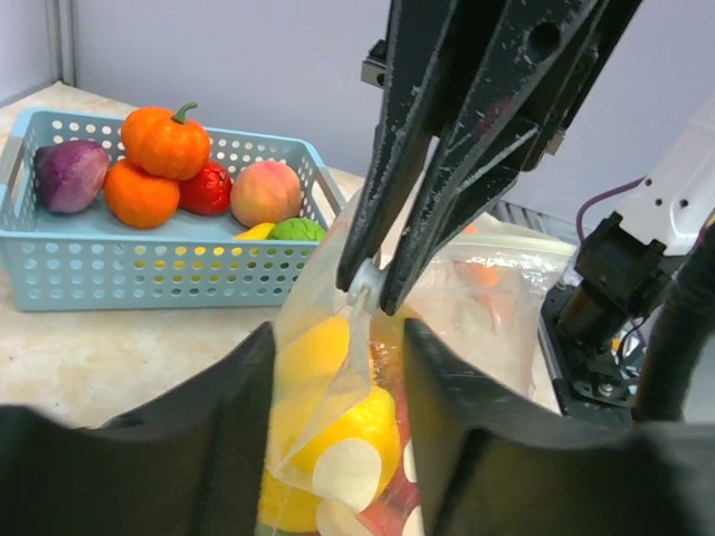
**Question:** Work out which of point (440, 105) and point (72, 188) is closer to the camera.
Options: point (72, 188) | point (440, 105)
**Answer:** point (440, 105)

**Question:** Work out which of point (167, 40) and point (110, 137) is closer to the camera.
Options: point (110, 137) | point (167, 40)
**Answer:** point (110, 137)

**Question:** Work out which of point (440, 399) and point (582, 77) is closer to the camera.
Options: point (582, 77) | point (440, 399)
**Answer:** point (440, 399)

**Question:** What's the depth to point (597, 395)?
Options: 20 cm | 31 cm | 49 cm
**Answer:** 49 cm

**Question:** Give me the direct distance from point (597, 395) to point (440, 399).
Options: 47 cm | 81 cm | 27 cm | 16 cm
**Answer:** 47 cm

